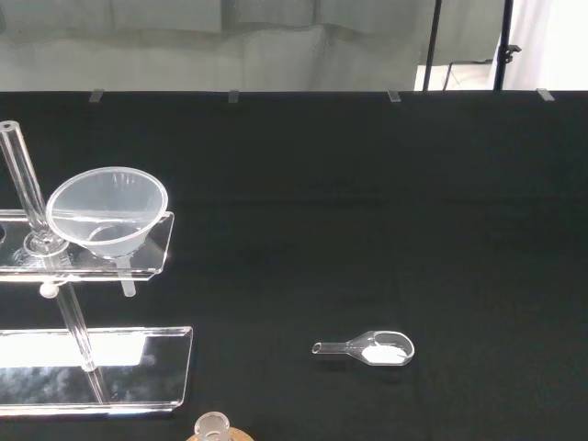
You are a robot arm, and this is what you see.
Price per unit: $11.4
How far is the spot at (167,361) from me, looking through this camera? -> 58.7 centimeters
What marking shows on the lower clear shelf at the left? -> A bright white glare patch
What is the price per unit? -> $11.4
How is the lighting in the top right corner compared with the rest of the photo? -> The top right corner is very bright and washed out, while most of the rest is much darker.
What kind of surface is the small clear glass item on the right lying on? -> It is lying on a plain black surface.
